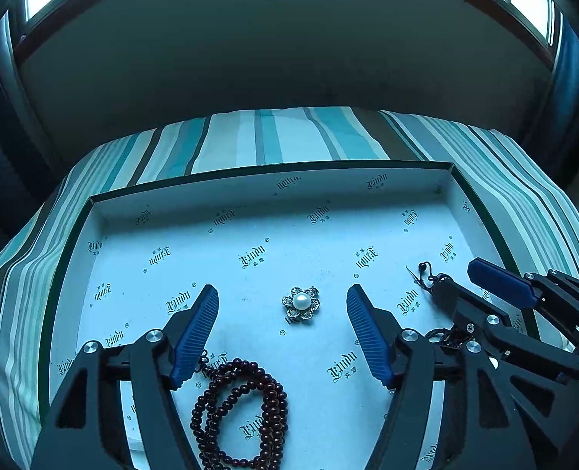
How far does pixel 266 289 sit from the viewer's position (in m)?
0.14

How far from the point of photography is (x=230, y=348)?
0.401 feet

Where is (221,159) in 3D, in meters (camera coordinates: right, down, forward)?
(-0.071, -0.079, 0.229)

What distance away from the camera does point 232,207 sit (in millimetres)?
182

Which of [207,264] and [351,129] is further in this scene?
[351,129]

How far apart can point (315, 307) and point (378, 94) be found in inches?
21.34

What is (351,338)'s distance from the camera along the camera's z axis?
0.12m

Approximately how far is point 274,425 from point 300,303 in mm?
71

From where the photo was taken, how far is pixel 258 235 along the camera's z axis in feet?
0.55

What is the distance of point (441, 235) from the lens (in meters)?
0.17

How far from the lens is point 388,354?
69 mm

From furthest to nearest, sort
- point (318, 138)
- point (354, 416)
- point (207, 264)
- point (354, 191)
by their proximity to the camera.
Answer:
point (318, 138), point (354, 191), point (207, 264), point (354, 416)

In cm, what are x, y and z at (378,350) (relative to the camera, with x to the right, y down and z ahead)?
(3.3, 4.2, 7.4)

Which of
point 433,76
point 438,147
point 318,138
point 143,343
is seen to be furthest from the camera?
point 433,76

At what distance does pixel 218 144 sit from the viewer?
25.4cm

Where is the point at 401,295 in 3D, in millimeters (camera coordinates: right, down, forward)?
(74, 40, 140)

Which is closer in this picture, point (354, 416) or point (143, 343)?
point (143, 343)

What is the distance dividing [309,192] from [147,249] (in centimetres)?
13.7

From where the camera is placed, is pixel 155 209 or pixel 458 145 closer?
pixel 155 209

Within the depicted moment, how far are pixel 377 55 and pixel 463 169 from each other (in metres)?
0.35

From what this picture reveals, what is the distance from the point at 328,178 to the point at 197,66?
439 millimetres

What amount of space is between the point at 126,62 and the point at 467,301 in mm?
694

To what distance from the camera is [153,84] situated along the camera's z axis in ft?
1.26
